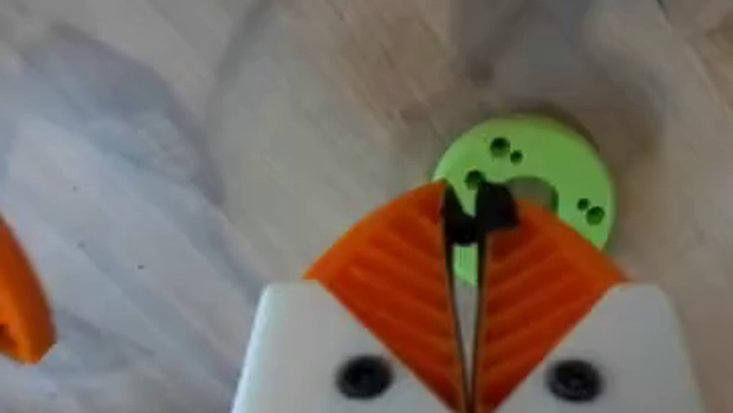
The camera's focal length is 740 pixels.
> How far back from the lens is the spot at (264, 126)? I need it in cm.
Approximately 36.4 centimetres.
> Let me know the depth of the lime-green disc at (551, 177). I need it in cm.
Estimated at 34.1 centimetres.
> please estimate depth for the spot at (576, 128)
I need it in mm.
Close to 353 millimetres.
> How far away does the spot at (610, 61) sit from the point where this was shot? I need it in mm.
Approximately 341 millimetres.
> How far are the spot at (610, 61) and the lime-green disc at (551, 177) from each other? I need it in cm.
Around 6.2 centimetres, point to point.
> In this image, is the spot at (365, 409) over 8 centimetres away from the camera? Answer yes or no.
Yes.
